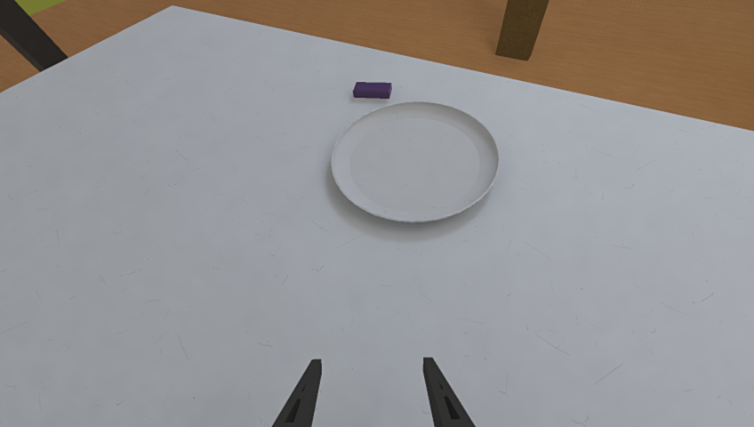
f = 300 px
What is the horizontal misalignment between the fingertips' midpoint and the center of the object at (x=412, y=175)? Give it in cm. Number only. 17
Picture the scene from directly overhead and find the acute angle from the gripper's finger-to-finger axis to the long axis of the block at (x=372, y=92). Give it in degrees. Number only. 12
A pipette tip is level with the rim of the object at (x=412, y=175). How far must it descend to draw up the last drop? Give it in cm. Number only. 1
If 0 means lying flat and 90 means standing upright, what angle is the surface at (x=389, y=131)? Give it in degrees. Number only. 0
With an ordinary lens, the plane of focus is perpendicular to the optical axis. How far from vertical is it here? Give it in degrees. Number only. 55
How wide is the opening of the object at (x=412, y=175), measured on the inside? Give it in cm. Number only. 14
